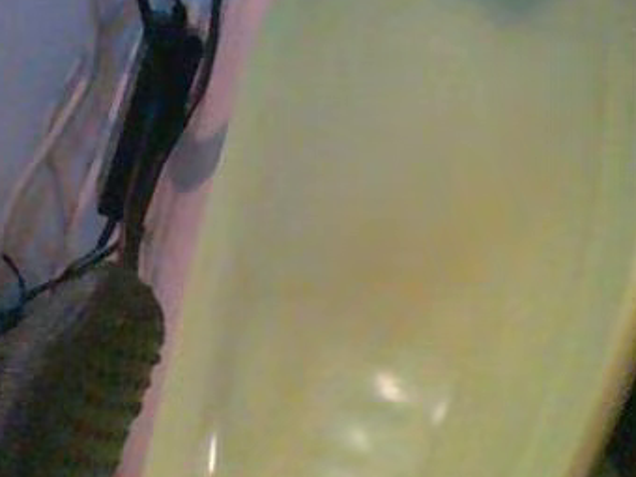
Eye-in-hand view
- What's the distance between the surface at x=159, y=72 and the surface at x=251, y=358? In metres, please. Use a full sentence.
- The Euclidean distance from the surface at x=159, y=72 to the surface at x=251, y=358 measures 0.29 metres.
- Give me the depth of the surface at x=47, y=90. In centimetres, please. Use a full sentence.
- Relative to the camera, the surface at x=47, y=90 sits at a depth of 52 centimetres.
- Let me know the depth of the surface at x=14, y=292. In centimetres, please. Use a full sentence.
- The surface at x=14, y=292 has a depth from the camera of 60 centimetres.
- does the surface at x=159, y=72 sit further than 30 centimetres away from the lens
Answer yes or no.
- yes
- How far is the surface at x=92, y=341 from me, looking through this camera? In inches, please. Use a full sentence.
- The camera is separated from the surface at x=92, y=341 by 3 inches.
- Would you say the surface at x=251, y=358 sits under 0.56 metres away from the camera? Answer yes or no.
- yes
